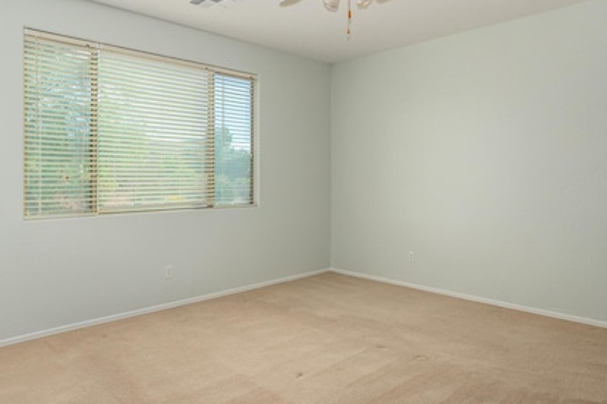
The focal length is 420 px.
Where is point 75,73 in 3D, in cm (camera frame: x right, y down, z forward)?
(-197, -111, 342)

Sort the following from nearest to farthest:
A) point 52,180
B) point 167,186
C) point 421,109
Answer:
point 52,180 < point 167,186 < point 421,109

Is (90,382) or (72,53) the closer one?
(90,382)

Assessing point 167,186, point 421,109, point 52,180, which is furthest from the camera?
point 421,109

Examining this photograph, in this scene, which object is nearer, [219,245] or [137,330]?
[137,330]

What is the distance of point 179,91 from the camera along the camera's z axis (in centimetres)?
421

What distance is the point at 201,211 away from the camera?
4.42 m

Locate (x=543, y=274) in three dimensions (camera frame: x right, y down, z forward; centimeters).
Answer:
(224, 69, 432)

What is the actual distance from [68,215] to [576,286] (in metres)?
4.56

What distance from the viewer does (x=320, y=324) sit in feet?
12.5

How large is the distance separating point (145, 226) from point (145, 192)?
0.33 meters

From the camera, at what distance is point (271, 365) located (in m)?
2.92

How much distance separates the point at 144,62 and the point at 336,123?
277 centimetres

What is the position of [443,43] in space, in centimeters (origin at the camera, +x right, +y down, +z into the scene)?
(152, -176, 485)

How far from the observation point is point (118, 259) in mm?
3715

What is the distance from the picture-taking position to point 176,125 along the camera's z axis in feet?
13.8

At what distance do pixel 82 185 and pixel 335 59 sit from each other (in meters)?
3.60

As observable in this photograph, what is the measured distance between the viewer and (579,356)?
3.30 meters

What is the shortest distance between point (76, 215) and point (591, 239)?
4519mm

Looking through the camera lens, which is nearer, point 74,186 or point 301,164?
point 74,186

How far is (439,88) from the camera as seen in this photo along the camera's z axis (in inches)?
193

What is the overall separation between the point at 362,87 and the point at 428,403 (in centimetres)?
401

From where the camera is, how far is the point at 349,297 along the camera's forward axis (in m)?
4.65
